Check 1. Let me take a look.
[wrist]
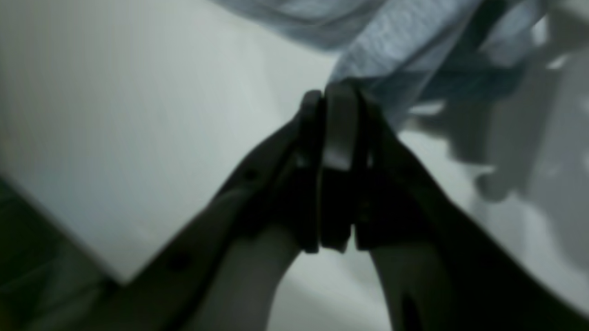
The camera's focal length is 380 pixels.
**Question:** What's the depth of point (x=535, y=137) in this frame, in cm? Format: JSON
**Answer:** {"value_cm": 23.6}

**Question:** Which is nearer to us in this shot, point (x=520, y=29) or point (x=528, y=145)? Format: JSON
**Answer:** {"value": "point (x=520, y=29)"}

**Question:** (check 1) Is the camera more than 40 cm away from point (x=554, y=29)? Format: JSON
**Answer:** {"value": false}

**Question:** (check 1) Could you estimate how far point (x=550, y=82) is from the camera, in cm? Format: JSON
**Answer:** {"value_cm": 21.6}

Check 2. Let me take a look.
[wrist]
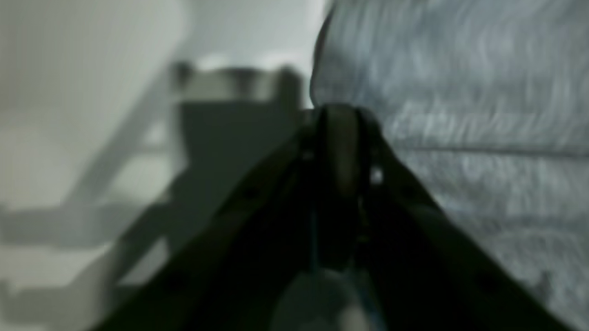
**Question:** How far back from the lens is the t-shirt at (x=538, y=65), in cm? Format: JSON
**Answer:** {"value_cm": 13.5}

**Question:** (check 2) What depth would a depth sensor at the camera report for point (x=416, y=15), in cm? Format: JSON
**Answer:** {"value_cm": 13.4}

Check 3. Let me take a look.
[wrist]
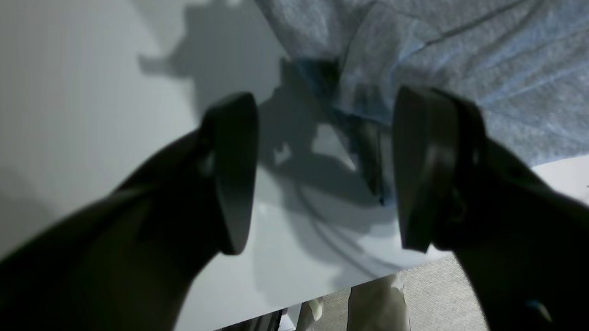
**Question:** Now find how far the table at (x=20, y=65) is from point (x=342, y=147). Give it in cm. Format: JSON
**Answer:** {"value_cm": 25.2}

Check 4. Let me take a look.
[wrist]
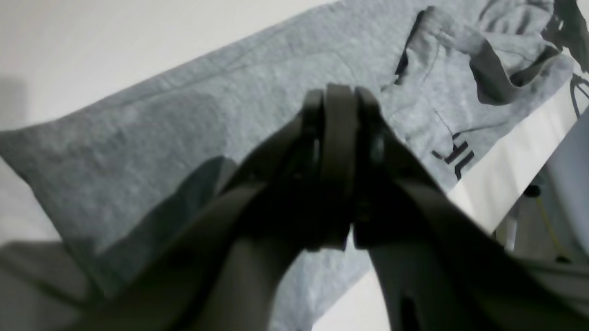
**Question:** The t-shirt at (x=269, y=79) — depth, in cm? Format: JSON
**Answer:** {"value_cm": 24.4}

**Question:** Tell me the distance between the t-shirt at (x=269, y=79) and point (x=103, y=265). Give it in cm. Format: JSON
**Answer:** {"value_cm": 13.8}

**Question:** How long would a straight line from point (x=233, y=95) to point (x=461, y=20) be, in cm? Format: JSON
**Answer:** {"value_cm": 24.2}

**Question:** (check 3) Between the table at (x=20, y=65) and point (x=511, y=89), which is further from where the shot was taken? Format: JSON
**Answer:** {"value": "table at (x=20, y=65)"}

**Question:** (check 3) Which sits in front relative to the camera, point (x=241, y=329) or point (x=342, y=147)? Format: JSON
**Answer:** {"value": "point (x=342, y=147)"}

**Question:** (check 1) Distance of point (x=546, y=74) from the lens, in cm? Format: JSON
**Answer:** {"value_cm": 21.4}

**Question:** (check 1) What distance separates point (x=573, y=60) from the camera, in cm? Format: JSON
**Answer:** {"value_cm": 20.4}

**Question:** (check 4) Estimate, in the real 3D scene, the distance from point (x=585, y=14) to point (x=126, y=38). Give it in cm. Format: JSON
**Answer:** {"value_cm": 66.7}

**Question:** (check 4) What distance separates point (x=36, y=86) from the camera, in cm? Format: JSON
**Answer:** {"value_cm": 19.2}

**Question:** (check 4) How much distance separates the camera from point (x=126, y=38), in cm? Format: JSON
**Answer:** {"value_cm": 21.2}

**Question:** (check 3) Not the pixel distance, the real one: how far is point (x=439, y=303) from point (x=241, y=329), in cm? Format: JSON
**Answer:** {"value_cm": 77.5}

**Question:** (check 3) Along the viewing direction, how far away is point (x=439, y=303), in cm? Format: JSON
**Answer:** {"value_cm": 115.2}

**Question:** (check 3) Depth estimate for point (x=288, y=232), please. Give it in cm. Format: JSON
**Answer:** {"value_cm": 29.7}

